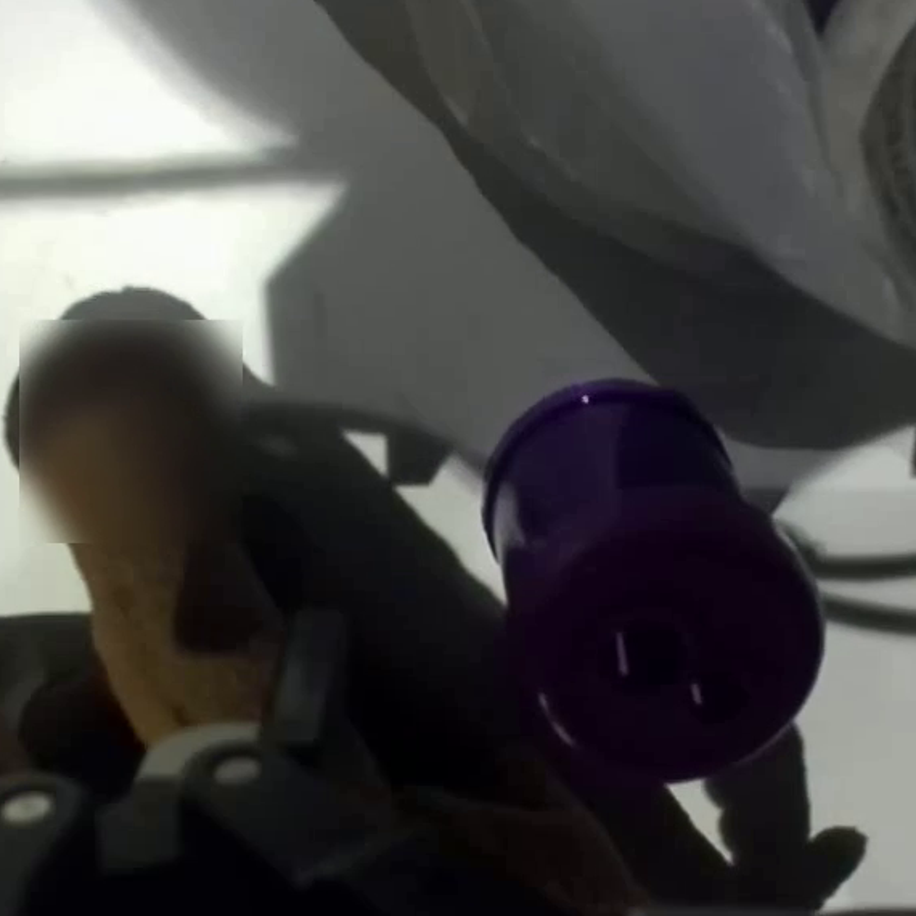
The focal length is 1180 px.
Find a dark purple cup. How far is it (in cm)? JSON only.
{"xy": [659, 588], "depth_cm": 15.6}
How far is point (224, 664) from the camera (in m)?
0.158
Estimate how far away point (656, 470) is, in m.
0.174
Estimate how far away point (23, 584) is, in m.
0.216
